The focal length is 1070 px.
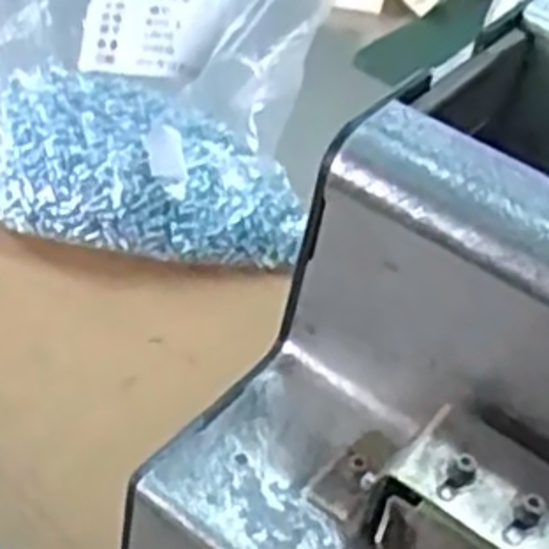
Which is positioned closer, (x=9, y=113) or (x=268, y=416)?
(x=268, y=416)

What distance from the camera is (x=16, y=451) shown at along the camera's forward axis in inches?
12.72

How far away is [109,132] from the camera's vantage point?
1.309ft

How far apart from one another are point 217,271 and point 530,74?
149mm

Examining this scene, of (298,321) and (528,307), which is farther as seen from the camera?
(298,321)

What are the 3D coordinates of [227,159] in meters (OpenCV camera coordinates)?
(-0.018, -0.045, 0.419)

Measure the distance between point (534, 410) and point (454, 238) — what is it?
0.041 m

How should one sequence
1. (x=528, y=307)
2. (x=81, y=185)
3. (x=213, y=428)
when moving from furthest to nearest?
1. (x=81, y=185)
2. (x=213, y=428)
3. (x=528, y=307)

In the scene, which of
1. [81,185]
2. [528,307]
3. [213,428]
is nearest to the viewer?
[528,307]

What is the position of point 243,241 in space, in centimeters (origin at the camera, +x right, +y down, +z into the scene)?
(-1.1, -1.2, 39.1)

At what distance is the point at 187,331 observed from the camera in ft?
1.212

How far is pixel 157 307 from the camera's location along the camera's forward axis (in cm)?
37.8

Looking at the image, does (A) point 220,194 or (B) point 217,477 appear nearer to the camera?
(B) point 217,477

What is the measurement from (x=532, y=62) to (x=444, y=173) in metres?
0.075

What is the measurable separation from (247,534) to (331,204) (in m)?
0.073

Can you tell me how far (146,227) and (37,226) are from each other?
0.042 m

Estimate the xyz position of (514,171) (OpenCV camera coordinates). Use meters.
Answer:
(0.048, -0.021, 0.222)

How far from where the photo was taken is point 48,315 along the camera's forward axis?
36.7cm

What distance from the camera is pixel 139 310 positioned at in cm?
37.5

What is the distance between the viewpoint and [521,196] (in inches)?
8.58

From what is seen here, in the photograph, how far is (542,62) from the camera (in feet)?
0.920

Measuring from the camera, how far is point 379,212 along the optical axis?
0.226 metres

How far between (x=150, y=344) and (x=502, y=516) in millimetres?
175
